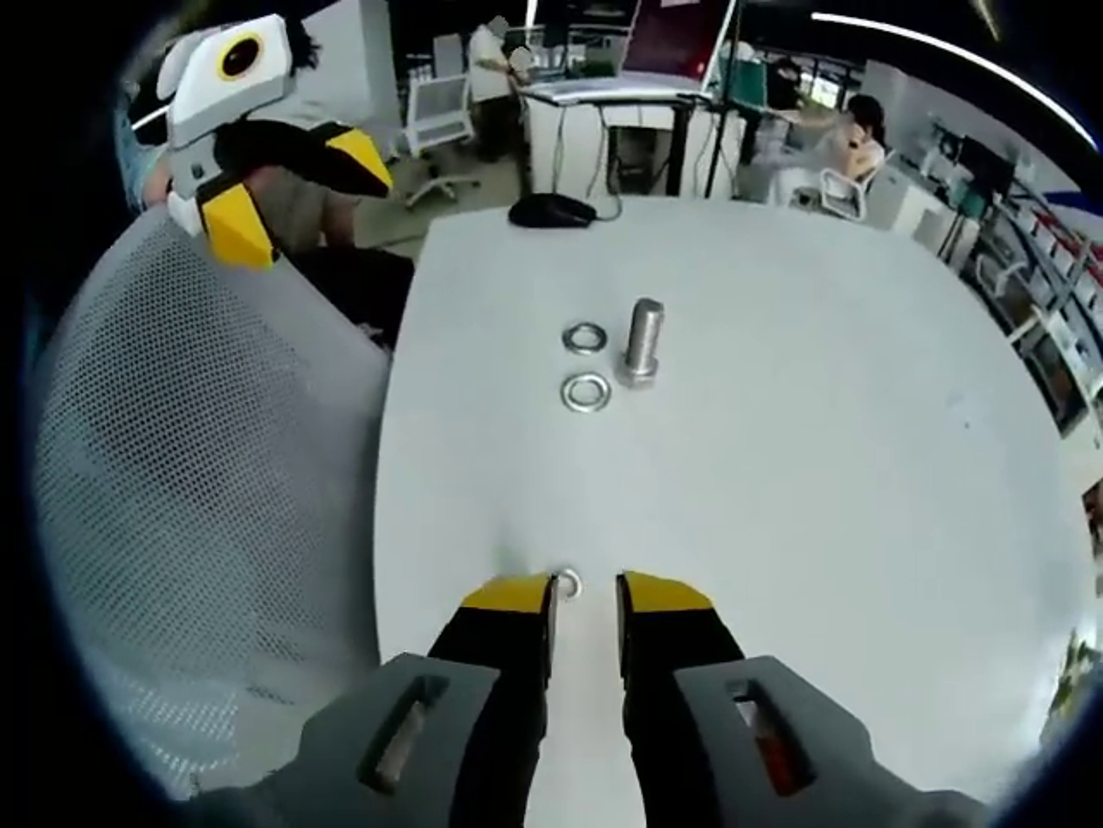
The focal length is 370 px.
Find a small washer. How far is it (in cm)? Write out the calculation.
Location: (592, 380)
Edges: (560, 393), (610, 393)
Span in pixels = 610 − 560 = 50 px
Physical span ≈ 3.5 cm
Depth = focal length × physical span ÷ span in pixels = 370 × 3.5 ÷ 50 = 25.9 cm
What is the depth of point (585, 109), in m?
1.274
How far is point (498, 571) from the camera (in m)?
0.189
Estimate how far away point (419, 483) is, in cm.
21.9
